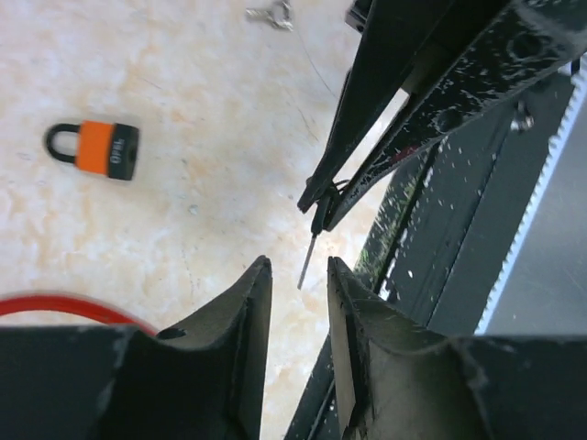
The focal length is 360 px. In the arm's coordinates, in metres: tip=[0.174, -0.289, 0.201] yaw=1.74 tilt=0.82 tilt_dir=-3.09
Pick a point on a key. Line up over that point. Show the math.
Key: at (282, 22)
Spot straight below the gripper: (279, 229)
Gap right in the image ≈ 0.004 m
Gap up in the image ≈ 0.188 m
Image right, in the arm's axes = (cos(yaw), sin(yaw)) = (cos(1.74), sin(1.74)) = (-0.168, 0.986)
Image up, in the arm's axes = (-sin(yaw), cos(yaw)) = (-0.986, -0.168)
Move = gap right * image right + gap up * image up = 0.004 * (-0.168, 0.986) + 0.188 * (-0.986, -0.168) = (-0.186, -0.028) m
Goal = tip + move = (0.174, -0.289) + (-0.186, -0.028) = (-0.012, -0.317) m
Length of the move = sqrt((-0.186)^2 + (-0.028)^2) = 0.188 m
Lined up already (within 0.02 m)? 0.188 >= 0.02, so no
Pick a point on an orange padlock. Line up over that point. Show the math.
Orange padlock: at (106, 146)
Spot straight below the gripper: (279, 229)
Gap right in the image ≈ -0.141 m
Gap up in the image ≈ 0.074 m
Image right, in the arm's axes = (cos(yaw), sin(yaw)) = (cos(1.74), sin(1.74)) = (-0.168, 0.986)
Image up, in the arm's axes = (-sin(yaw), cos(yaw)) = (-0.986, -0.168)
Move = gap right * image right + gap up * image up = -0.141 * (-0.168, 0.986) + 0.074 * (-0.986, -0.168) = (-0.049, -0.151) m
Goal = tip + move = (0.174, -0.289) + (-0.049, -0.151) = (0.125, -0.440) m
Length of the move = sqrt((-0.049)^2 + (-0.151)^2) = 0.159 m
Lined up already (within 0.02 m)? 0.159 >= 0.02, so no
